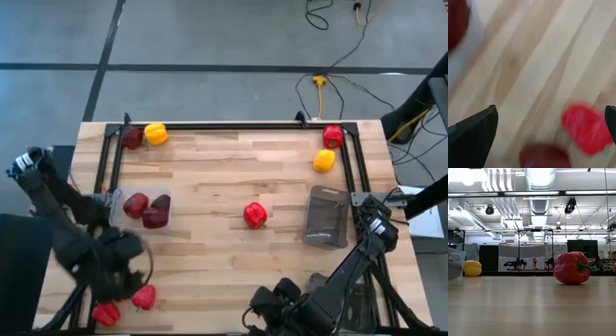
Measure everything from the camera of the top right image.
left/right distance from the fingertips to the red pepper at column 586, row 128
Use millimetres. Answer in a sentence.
In the left-right direction, the red pepper at column 586, row 128 is displaced from the claw by 55 mm to the right.
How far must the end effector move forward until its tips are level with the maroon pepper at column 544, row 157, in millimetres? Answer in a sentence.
The remaining forward travel before the fingers are even with the maroon pepper at column 544, row 157 is 74 mm.
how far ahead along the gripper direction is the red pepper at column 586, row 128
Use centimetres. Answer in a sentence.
The red pepper at column 586, row 128 lies ahead of the gripper tips, along the gripper axis, by 7.6 cm.
